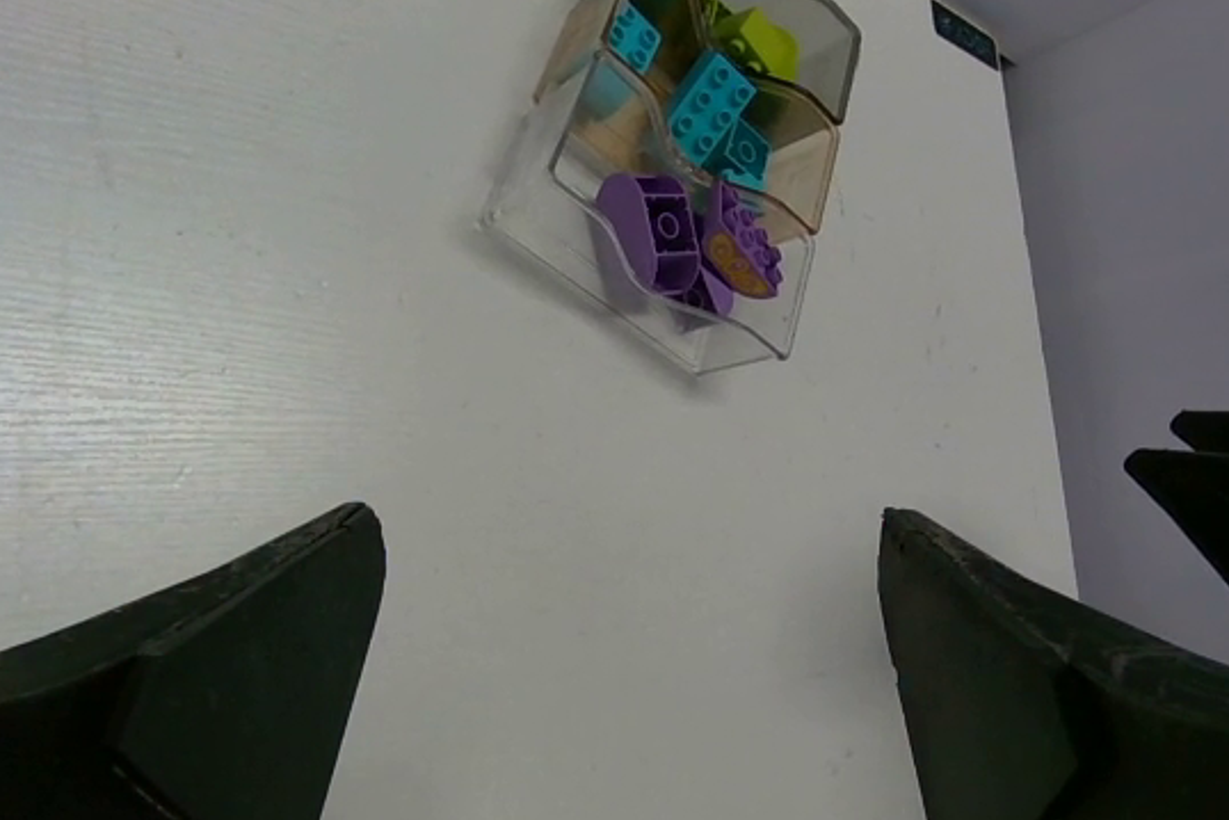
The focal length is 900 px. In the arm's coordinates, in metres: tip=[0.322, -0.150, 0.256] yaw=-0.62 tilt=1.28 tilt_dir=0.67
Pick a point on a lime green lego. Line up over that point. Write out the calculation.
Lime green lego: at (750, 35)
Where the gripper would land: (197, 609)
Gap right in the picture ≈ 0.222 m
Gap up in the picture ≈ 0.324 m
Picture right, in the arm's axes = (cos(yaw), sin(yaw)) = (cos(-0.62), sin(-0.62)) = (0.814, -0.581)
Picture up, in the arm's axes = (-sin(yaw), cos(yaw)) = (0.581, 0.814)
Move = gap right × picture right + gap up × picture up = 0.222 × (0.814, -0.581) + 0.324 × (0.581, 0.814) = (0.369, 0.135) m
Target = tip + move = (0.322, -0.150) + (0.369, 0.135) = (0.691, -0.015) m
Distance to move = √(0.369² + 0.135²) = 0.393 m
Lined up before moving (within 0.02 m)? 0.393 ≥ 0.02, so no
